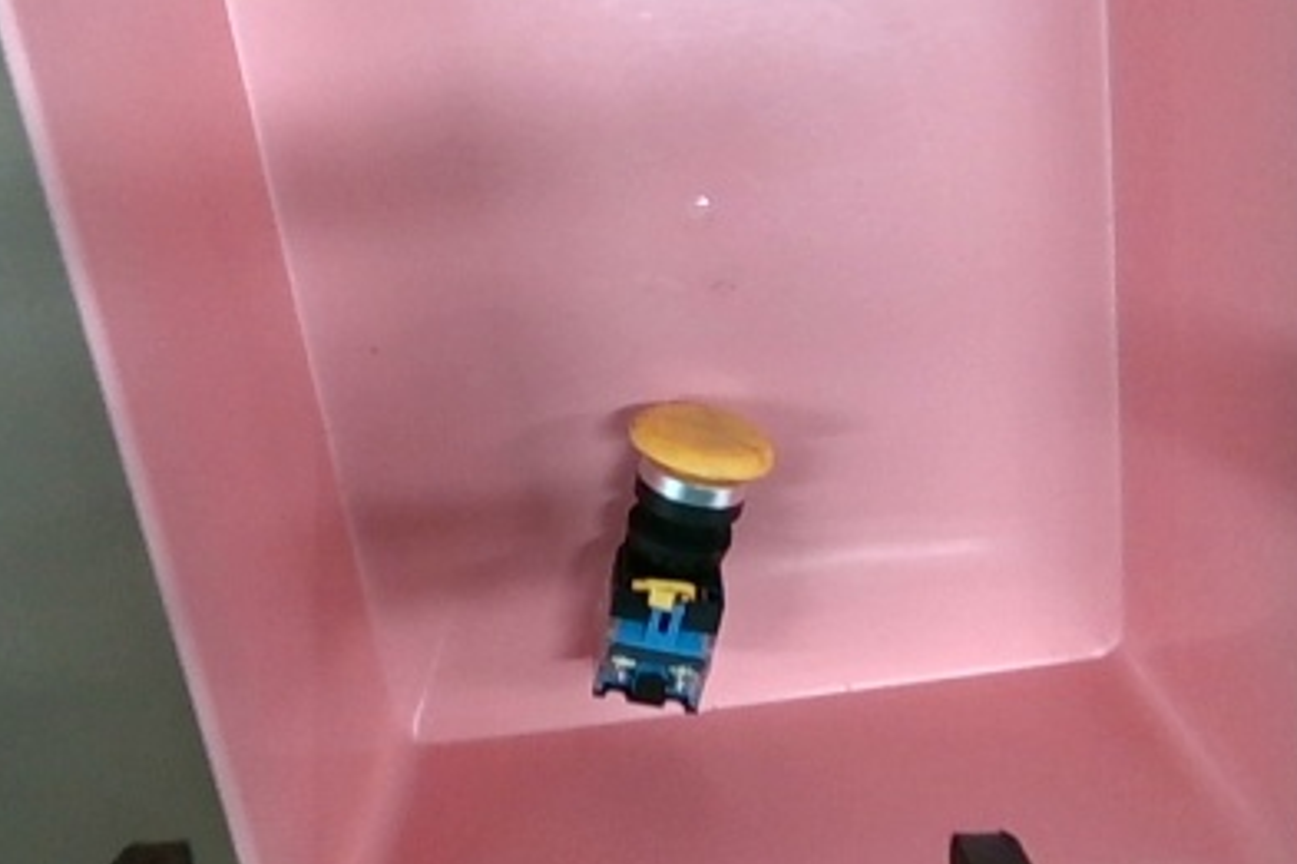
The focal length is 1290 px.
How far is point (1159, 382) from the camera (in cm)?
32.7
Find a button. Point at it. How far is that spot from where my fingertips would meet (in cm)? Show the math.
Where the fingertips would meet: at (574, 858), depth ≈ 16.4 cm
Button: at (679, 554), depth ≈ 33.6 cm
Forward = object depth − fingertip depth = 33.6 − 16.4 = 17.2 cm
Right of the fingertips ≈ 1.6 cm
Down from the fingertips ≈ -1.7 cm
Straight-line distance = √(forward² + right² + down²) = √(17.2² + 1.6² + (-1.7)²) = 17.4 cm
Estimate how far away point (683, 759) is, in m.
0.37
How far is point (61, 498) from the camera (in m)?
0.36
